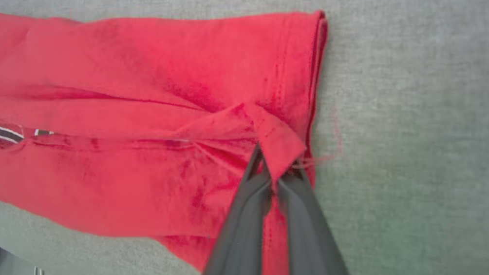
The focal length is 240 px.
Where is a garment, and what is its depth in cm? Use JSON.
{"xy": [158, 93], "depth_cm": 13.1}
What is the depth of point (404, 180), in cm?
9.9
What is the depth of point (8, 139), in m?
0.19
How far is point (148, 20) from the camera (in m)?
0.14
